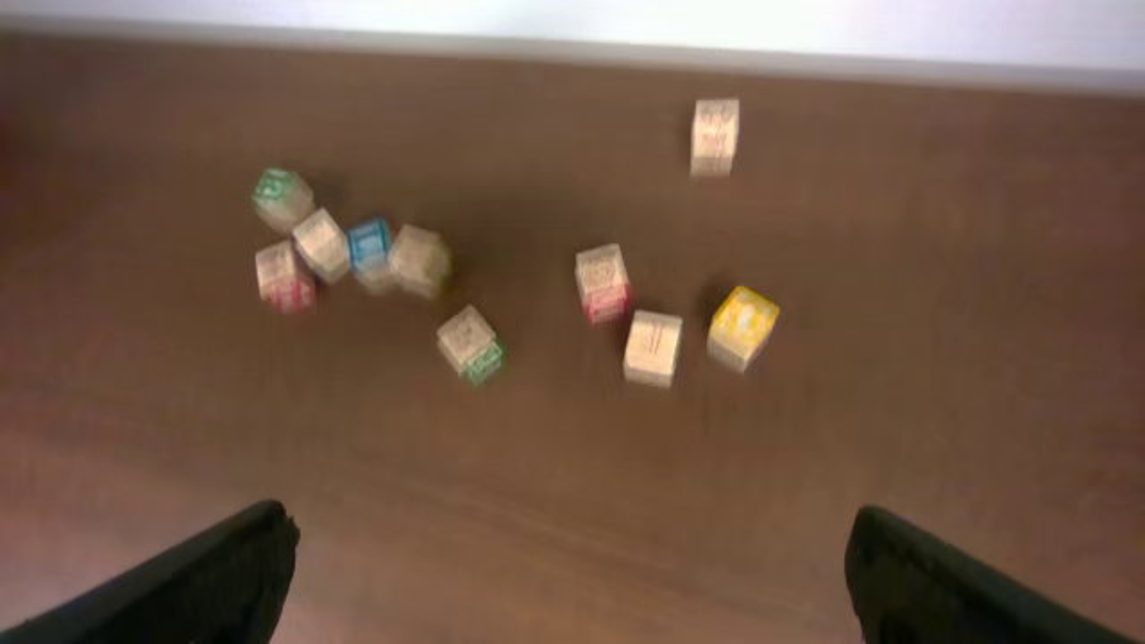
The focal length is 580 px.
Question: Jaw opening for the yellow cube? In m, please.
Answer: Roughly 0.035 m.

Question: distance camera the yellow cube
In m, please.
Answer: Around 0.355 m.

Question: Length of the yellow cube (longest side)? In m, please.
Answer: About 0.051 m, I think.

